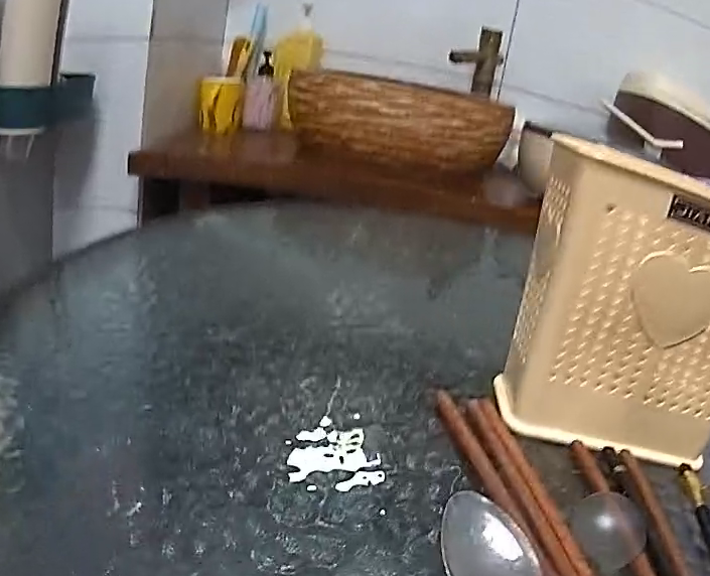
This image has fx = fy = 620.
<question>Does the gap between the lens and point (413, 466) exceed 100 mm?</question>
<answer>yes</answer>
<question>What distance is there between point (151, 137) and point (322, 554)? Give it in mm.</question>
<answer>~925 mm</answer>
<question>Would you say point (414, 317) or point (151, 137) is farther from the camera?</question>
<answer>point (151, 137)</answer>
<question>Would point (613, 146) be more than 500 mm from the camera in this shot?</question>
<answer>yes</answer>
<question>what depth is point (206, 140) at
Give it in mm.</question>
<answer>~1049 mm</answer>
<question>depth check: point (461, 66) vs point (322, 554), which is farther</question>
<answer>point (461, 66)</answer>
